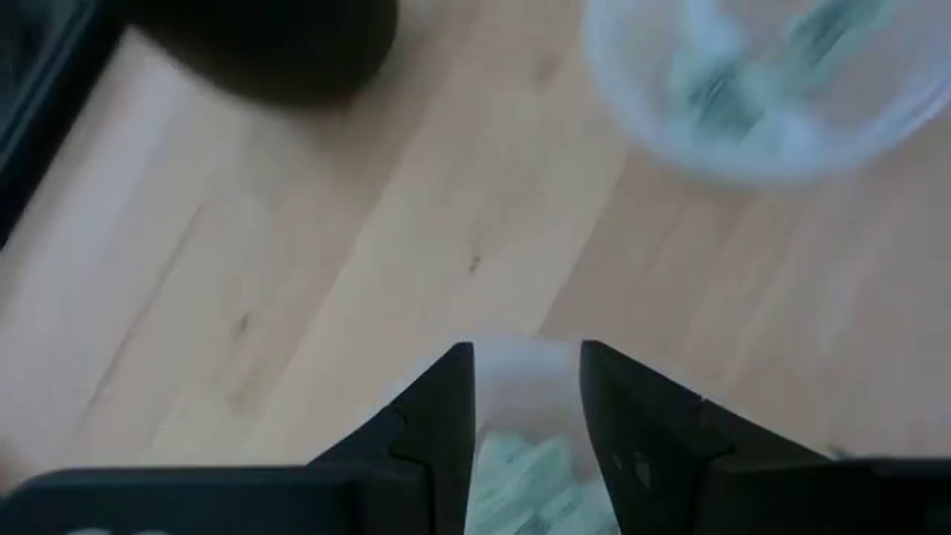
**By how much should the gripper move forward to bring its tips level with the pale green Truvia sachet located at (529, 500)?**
0.042 m

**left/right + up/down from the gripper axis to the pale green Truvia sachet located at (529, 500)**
right 0.008 m and down 0.084 m

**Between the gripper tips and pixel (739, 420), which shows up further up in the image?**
the gripper tips

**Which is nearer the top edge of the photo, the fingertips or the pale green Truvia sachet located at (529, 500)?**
the fingertips

